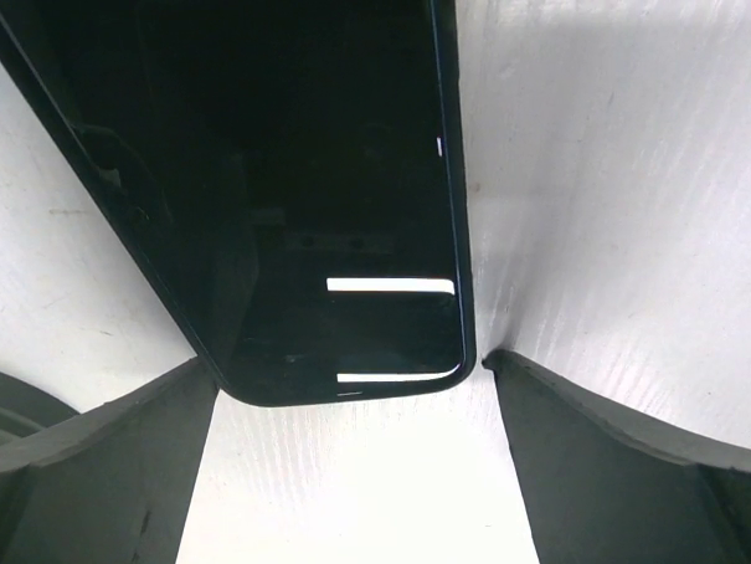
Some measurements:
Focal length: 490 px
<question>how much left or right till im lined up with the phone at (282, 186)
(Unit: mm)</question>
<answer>15 to the left</answer>
